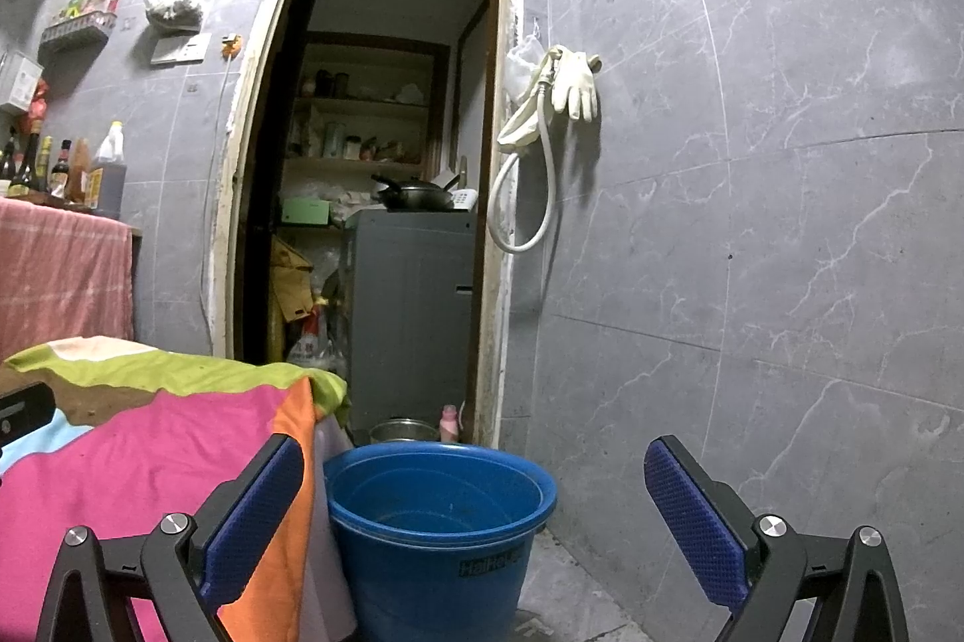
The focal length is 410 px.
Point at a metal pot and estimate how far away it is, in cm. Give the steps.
Pixel: (414, 194)
Edges: (377, 191), (450, 194)
Span in pixels = sqrt((450 - 377)**2 + (194 - 191)**2) = 73 px
Real span ~ 29.7 cm
Depth = focal length * real span / span in pixels = 410 * 29.7 / 73 = 166.8 cm
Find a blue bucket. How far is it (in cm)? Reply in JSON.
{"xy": [437, 524], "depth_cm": 54.3}
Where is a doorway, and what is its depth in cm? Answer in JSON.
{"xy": [389, 32], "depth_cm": 197.8}
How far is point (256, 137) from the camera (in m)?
0.950
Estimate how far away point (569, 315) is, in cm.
95.0
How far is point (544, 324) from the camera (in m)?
1.064
